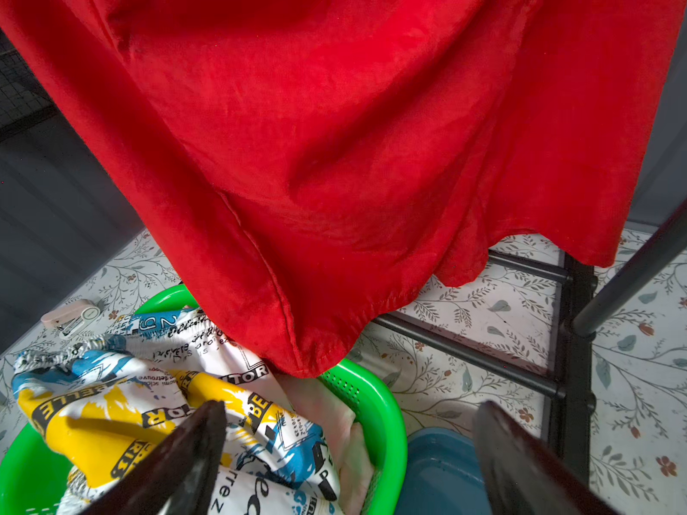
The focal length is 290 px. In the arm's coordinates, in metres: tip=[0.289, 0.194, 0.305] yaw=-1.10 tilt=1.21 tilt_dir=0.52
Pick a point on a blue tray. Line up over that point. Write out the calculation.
Blue tray: at (444, 487)
Spot straight below the gripper: (384, 490)
Gap right in the image ≈ 0.058 m
Gap up in the image ≈ 0.011 m
Image right, in the arm's axes = (cos(yaw), sin(yaw)) = (cos(-1.10), sin(-1.10)) = (0.454, -0.891)
Image up, in the arm's axes = (-sin(yaw), cos(yaw)) = (0.891, 0.454)
Move = gap right · image right + gap up · image up = 0.058 · (0.454, -0.891) + 0.011 · (0.891, 0.454) = (0.036, -0.047) m
New position = tip + move = (0.289, 0.194) + (0.036, -0.047) = (0.325, 0.147) m
Length of the move = √(0.036² + (-0.047)²) = 0.059 m
Lined up before the move (within 0.02 m)? 0.059 ≥ 0.02, so no
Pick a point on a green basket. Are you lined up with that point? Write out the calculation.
Green basket: at (31, 474)
Spot straight below the gripper: (384, 490)
Gap right in the image ≈ -0.363 m
Gap up in the image ≈ 0.016 m
Image right, in the arm's axes = (cos(yaw), sin(yaw)) = (cos(-1.10), sin(-1.10)) = (0.454, -0.891)
Image up, in the arm's axes = (-sin(yaw), cos(yaw)) = (0.891, 0.454)
Move = gap right · image right + gap up · image up = -0.363 · (0.454, -0.891) + 0.016 · (0.891, 0.454) = (-0.151, 0.331) m
New position = tip + move = (0.289, 0.194) + (-0.151, 0.331) = (0.138, 0.525) m
Length of the move = √((-0.151)² + 0.331²) = 0.364 m
Lined up (within 0.02 m)? 0.364 ≥ 0.02, so no
